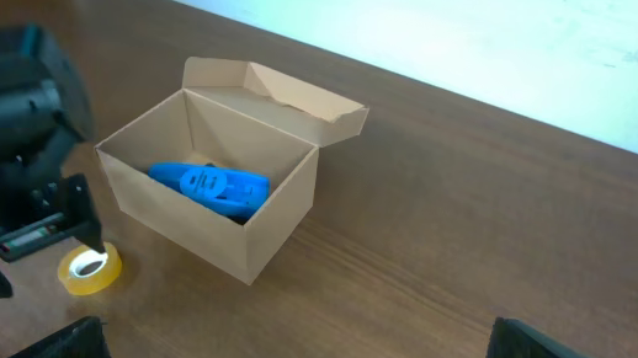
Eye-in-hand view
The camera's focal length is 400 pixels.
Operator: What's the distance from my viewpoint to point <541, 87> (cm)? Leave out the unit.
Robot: 64.6
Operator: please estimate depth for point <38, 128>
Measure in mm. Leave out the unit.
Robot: 223
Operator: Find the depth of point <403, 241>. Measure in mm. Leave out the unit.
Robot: 477
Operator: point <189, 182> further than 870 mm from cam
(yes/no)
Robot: No
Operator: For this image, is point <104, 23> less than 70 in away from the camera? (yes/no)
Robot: Yes
